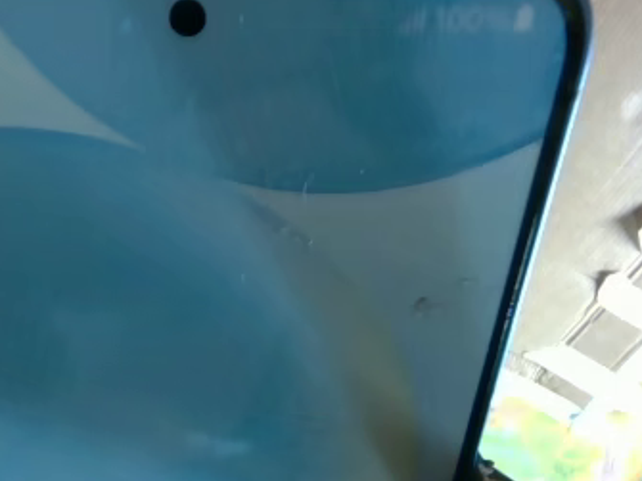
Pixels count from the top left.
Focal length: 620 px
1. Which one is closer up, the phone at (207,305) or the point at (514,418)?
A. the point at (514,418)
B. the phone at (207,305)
B
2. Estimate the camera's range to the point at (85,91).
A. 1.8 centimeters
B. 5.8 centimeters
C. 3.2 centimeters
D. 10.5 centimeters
B
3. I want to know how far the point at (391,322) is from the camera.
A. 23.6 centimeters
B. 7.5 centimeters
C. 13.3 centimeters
B
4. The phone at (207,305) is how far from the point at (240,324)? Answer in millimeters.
5 millimeters
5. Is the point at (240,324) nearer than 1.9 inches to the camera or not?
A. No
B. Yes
A
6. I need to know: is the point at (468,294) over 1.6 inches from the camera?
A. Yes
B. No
A
